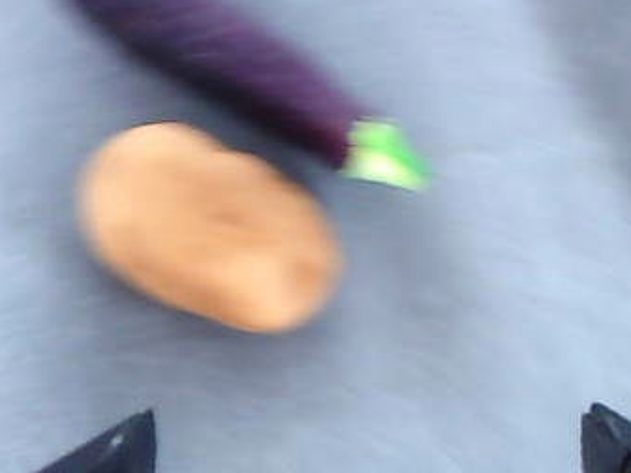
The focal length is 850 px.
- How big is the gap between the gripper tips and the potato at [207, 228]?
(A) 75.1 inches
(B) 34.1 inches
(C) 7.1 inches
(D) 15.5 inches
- C
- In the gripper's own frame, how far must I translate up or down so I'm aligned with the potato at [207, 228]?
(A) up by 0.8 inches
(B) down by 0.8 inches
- B
